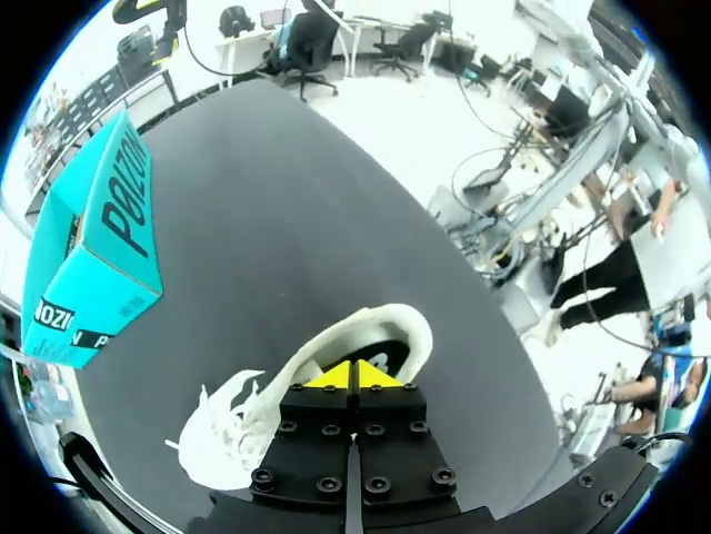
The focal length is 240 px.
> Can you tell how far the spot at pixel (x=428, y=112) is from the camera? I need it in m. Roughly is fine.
1.85 meters
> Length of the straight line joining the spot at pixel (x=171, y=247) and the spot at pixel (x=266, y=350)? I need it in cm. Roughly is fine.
21 centimeters
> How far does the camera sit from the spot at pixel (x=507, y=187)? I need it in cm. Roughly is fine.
103 centimeters
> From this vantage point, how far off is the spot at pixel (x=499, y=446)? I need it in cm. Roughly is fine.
21 centimeters
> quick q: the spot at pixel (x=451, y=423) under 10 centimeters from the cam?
No
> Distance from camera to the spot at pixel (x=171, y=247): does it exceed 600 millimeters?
No
